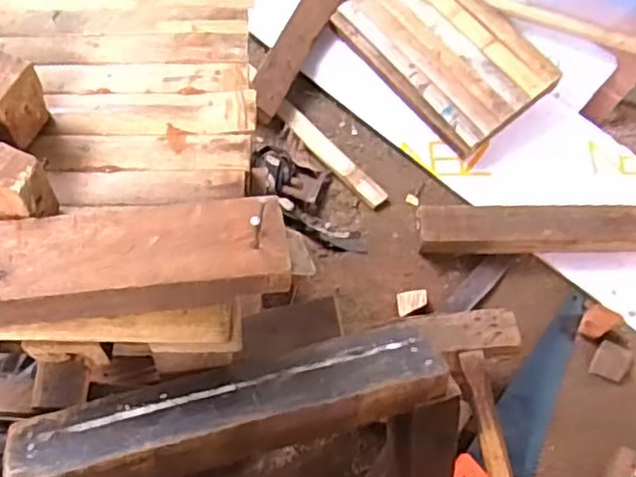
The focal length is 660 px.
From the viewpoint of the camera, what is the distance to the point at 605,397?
0.886 m

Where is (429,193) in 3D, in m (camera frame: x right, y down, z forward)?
(0.166, -0.067, 1.017)

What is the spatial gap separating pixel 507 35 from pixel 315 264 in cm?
47.8

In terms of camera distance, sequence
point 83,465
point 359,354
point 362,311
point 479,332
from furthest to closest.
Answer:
1. point 362,311
2. point 479,332
3. point 359,354
4. point 83,465

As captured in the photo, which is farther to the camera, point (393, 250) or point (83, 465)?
point (393, 250)

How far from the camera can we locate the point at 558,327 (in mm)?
946

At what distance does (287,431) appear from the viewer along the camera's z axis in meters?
0.444

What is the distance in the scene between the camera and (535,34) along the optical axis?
1.142 meters

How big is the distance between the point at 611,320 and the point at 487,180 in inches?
10.27

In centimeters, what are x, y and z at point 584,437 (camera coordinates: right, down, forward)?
(33.6, 25.4, 86.4)

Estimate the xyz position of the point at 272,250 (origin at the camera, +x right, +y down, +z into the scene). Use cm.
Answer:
(-2.9, 0.7, 41.1)

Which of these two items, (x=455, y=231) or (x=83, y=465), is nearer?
(x=83, y=465)

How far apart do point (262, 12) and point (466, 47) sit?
1.124 feet

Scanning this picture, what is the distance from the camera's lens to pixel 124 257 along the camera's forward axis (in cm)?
40.1

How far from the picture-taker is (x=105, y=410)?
0.435m

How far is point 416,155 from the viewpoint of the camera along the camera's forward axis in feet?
3.407

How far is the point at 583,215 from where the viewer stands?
948 millimetres

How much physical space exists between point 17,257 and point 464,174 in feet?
2.479

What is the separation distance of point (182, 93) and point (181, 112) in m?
0.019

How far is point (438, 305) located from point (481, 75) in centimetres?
37.2

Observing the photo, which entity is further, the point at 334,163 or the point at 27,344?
the point at 334,163

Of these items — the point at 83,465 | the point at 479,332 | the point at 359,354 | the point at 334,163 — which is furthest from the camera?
the point at 334,163

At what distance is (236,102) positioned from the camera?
1.690ft
